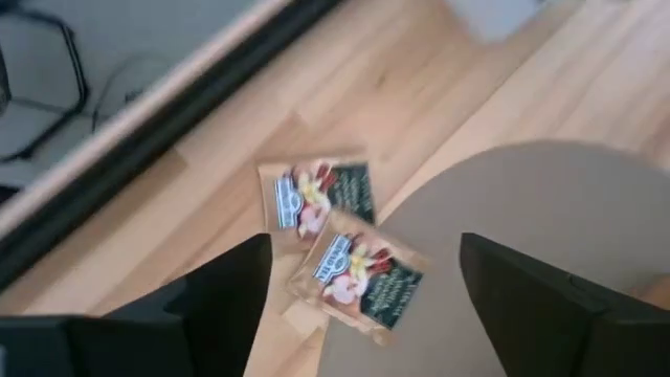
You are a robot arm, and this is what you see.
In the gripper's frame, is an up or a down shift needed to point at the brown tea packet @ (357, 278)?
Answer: Down.
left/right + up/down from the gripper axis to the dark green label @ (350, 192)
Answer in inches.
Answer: Left by 0.1 inches / down by 1.0 inches.
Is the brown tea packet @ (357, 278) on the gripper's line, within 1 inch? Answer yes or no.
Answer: No.
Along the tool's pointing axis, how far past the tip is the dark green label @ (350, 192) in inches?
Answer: Around 4.9 inches.
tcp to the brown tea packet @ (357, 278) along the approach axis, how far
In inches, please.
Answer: Around 3.8 inches.
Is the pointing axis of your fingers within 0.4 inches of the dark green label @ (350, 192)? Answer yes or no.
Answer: No.
